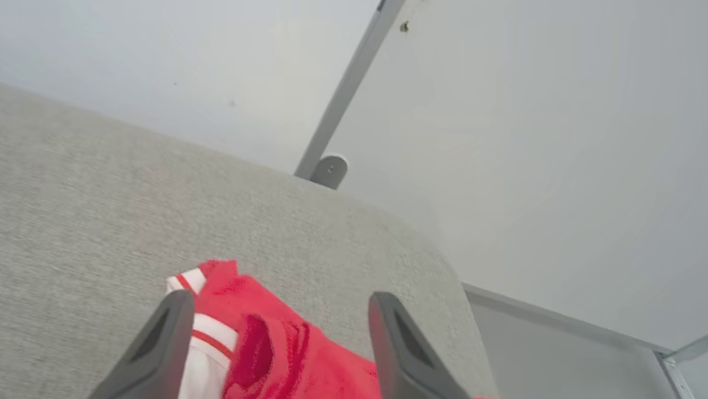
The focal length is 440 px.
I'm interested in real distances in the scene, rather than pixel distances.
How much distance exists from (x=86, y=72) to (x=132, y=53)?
5.7 cm

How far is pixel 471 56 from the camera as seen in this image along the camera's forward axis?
1.824ft

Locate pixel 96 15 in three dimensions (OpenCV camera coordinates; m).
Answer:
(-0.253, -0.183, 0.408)

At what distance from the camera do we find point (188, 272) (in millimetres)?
260

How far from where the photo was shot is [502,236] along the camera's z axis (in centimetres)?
77.6

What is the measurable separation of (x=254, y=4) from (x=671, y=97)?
0.55 meters

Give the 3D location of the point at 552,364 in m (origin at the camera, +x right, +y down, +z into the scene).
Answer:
(0.371, 0.314, 0.896)

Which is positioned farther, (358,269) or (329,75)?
(329,75)

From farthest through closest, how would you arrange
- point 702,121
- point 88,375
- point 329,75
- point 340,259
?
point 702,121 → point 329,75 → point 340,259 → point 88,375

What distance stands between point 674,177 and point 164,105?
736mm

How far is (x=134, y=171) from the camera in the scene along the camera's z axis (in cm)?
30.1

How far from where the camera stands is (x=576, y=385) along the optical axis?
88.5 cm

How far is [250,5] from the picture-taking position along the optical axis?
1.449ft

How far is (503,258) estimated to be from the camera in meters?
0.82

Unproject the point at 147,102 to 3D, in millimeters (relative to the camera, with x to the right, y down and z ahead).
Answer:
(-236, -112, 481)

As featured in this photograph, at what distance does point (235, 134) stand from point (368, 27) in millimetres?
193

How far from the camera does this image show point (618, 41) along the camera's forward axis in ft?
1.89

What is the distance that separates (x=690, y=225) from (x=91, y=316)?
920 millimetres

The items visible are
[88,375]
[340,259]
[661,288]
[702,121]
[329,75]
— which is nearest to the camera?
[88,375]

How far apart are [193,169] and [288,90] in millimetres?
210

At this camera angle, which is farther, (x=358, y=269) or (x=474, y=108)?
(x=474, y=108)

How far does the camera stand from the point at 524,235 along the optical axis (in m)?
0.78

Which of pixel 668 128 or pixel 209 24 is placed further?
pixel 668 128
